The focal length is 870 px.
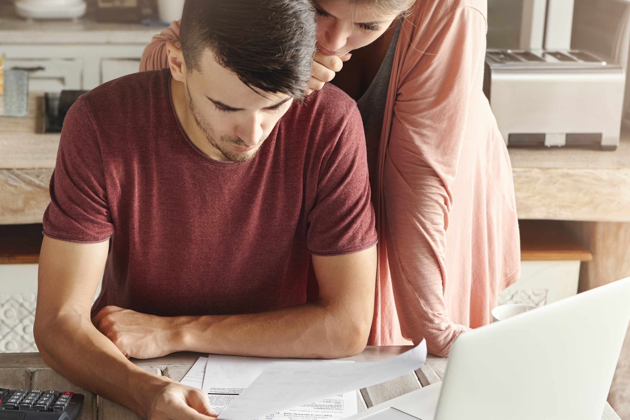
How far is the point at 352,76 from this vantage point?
152 centimetres

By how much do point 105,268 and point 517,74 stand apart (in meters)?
1.18

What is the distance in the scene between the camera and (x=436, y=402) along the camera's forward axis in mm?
1019

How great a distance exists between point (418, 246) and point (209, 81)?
44cm

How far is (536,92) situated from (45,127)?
1.22 metres

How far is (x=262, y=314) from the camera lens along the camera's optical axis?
124 centimetres

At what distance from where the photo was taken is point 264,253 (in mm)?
1327

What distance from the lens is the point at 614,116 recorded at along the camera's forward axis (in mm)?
2175

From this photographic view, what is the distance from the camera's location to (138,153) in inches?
49.1

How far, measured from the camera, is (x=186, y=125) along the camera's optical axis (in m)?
1.26

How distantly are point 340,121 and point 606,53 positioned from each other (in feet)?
4.52

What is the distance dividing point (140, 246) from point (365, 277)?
1.11 ft

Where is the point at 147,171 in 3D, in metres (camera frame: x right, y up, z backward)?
(-0.24, 0.05, -1.26)

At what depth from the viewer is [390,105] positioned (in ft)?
4.54

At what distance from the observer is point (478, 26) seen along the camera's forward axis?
1.33 m

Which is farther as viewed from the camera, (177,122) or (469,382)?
(177,122)

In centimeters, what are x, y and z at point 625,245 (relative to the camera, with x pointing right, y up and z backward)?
(79, -9, -222)

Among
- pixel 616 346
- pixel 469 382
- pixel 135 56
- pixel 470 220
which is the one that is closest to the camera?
pixel 469 382

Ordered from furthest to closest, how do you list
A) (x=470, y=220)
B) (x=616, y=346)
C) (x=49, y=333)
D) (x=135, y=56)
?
(x=135, y=56) > (x=470, y=220) > (x=49, y=333) > (x=616, y=346)

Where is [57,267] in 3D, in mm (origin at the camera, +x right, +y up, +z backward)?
(-358, -80, -1208)

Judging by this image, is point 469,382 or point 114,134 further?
point 114,134

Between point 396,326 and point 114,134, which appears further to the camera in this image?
point 396,326

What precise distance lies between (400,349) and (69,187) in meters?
0.52
